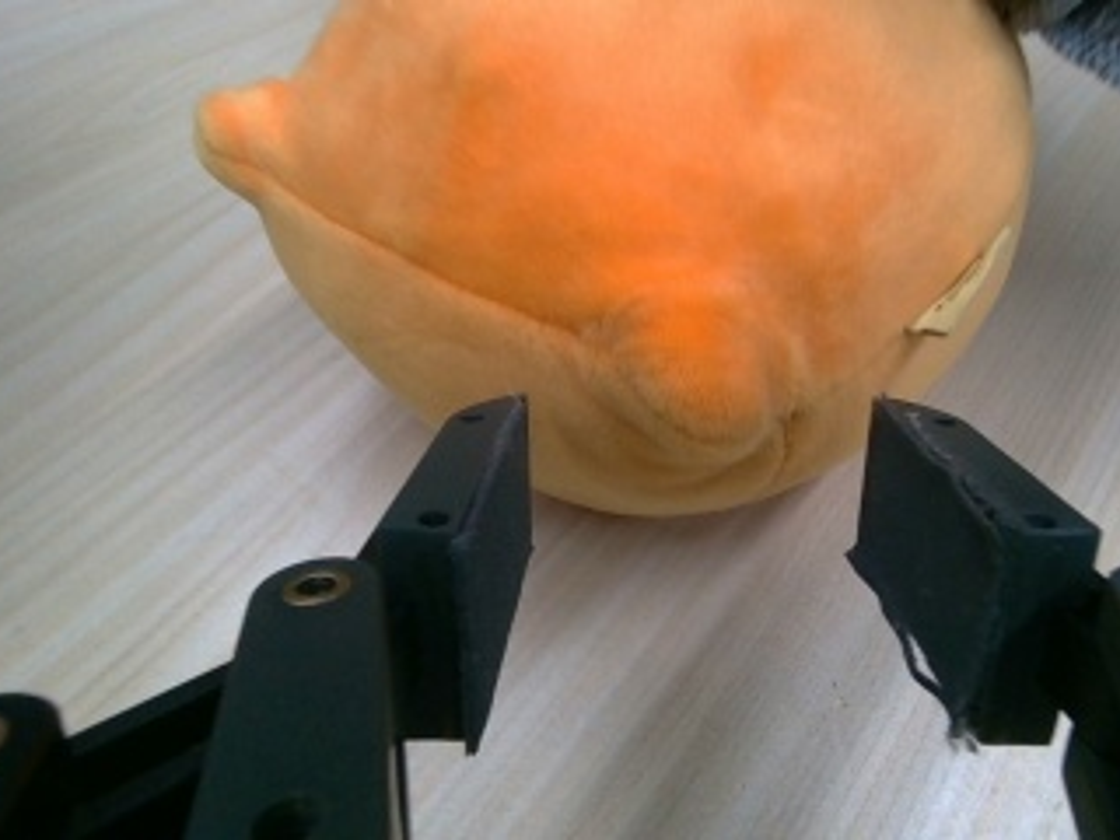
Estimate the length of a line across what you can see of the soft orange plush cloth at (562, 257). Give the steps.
Actual size ≈ 12.9 cm
Edge pixels: (281, 257), (1009, 257)
Apparent size = 1009 - 281 = 728 px
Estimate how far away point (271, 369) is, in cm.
18.5
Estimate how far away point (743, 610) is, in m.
0.153
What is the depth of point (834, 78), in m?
0.115
